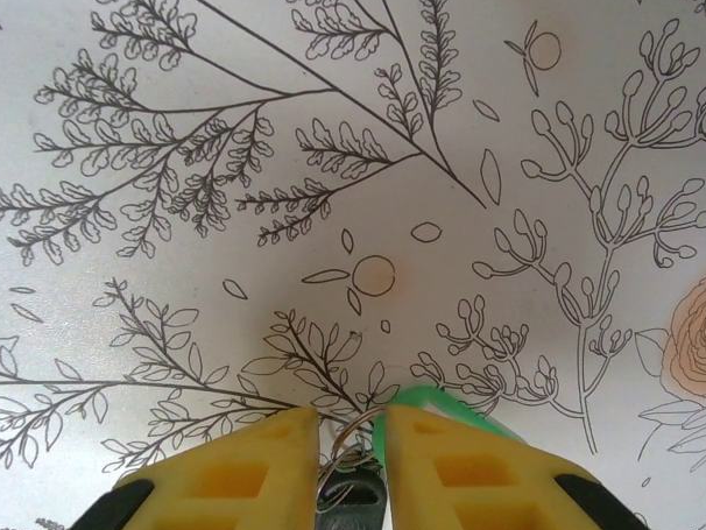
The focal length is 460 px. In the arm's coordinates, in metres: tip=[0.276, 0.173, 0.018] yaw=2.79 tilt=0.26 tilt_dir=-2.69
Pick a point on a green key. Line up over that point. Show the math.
Green key: at (443, 401)
Going straight down, the gripper lands at: (345, 405)
Offset right in the image ≈ 0.022 m
Offset up in the image ≈ -0.002 m
Image right, in the arm's axes = (cos(yaw), sin(yaw)) = (cos(2.79), sin(2.79)) = (-0.939, 0.344)
Image up, in the arm's axes = (-sin(yaw), cos(yaw)) = (-0.344, -0.939)
Move = offset right × image right + offset up × image up = 0.022 × (-0.939, 0.344) + (-0.002) × (-0.344, -0.939) = (-0.020, 0.009) m
New position = tip + move = (0.276, 0.173) + (-0.020, 0.009) = (0.256, 0.182) m
Length of the move = √((-0.020)² + 0.009²) = 0.022 m
Lined up before the move (within 0.02 m)? 0.022 ≥ 0.02, so no
